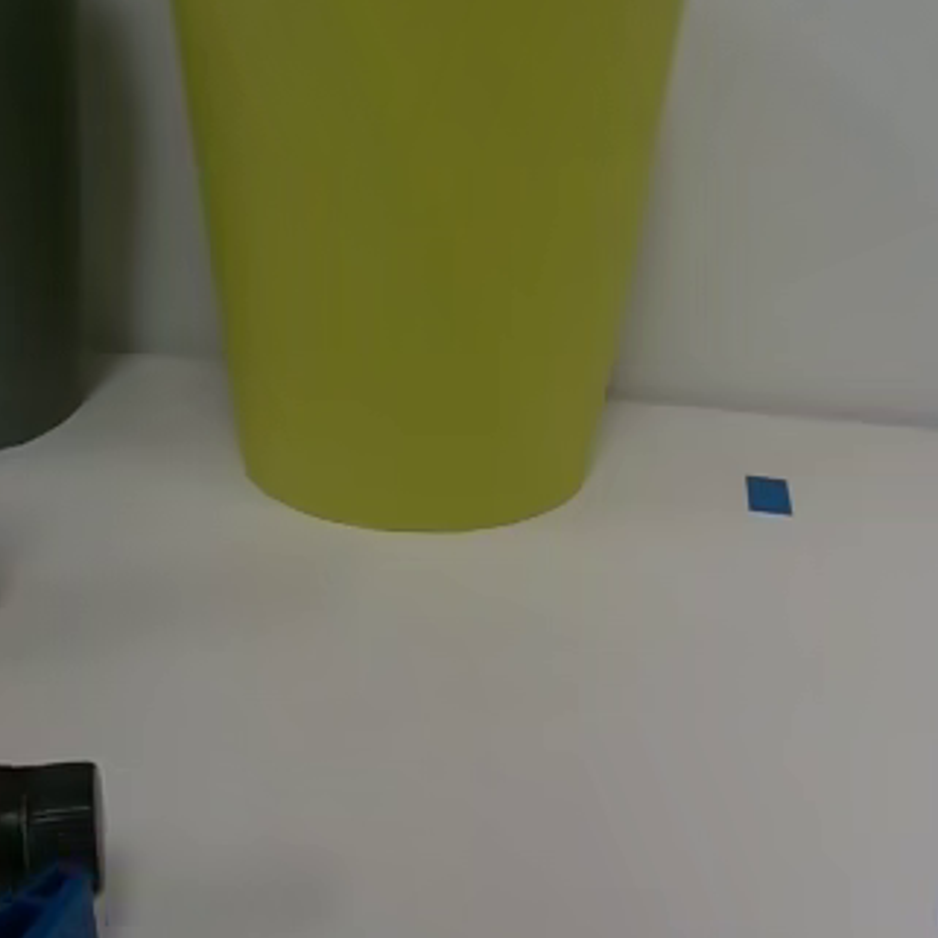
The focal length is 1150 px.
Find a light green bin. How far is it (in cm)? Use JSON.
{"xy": [425, 173], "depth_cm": 38.0}
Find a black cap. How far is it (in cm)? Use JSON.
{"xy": [30, 822], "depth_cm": 24.1}
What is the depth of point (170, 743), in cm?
33.6
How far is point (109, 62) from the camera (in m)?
0.534
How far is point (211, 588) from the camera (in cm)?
41.0
